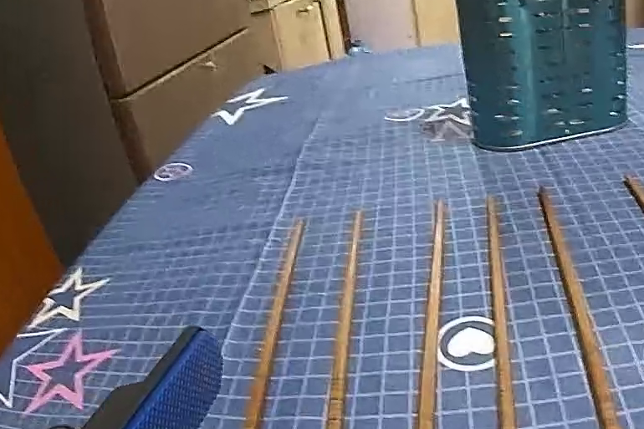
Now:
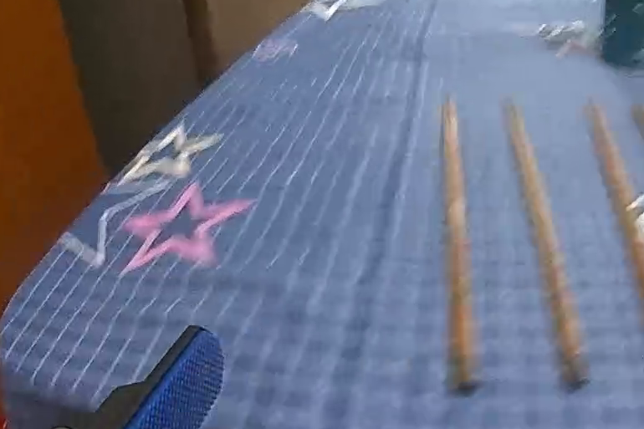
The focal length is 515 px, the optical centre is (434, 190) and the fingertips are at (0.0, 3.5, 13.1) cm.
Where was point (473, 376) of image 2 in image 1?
out of view
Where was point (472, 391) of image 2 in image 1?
out of view
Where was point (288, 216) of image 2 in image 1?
[141, 362]
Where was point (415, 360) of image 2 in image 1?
out of view
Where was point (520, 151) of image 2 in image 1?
[347, 277]
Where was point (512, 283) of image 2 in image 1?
out of view
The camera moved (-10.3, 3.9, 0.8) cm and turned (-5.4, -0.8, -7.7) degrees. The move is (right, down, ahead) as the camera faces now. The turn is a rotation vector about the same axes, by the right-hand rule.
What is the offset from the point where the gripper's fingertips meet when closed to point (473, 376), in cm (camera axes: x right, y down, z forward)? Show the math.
Match in image 1: out of view, so can't triangulate
Depth by eye ≈ 17.0 cm
Right of the camera ≈ 1.4 cm
Down from the camera ≈ 6.5 cm
Offset = (right, down, depth) − fingertips = (1.4, 6.5, 17.0) − (0.0, 3.5, 13.1) = (1.4, 3.0, 3.9) cm
Between the fingers? no
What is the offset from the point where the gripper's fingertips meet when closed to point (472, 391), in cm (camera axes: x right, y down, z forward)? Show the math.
Match in image 1: out of view, so can't triangulate
Depth by eye ≈ 16.4 cm
Right of the camera ≈ 1.3 cm
Down from the camera ≈ 6.8 cm
Offset = (right, down, depth) − fingertips = (1.3, 6.8, 16.4) − (0.0, 3.5, 13.1) = (1.3, 3.3, 3.3) cm
Between the fingers? no
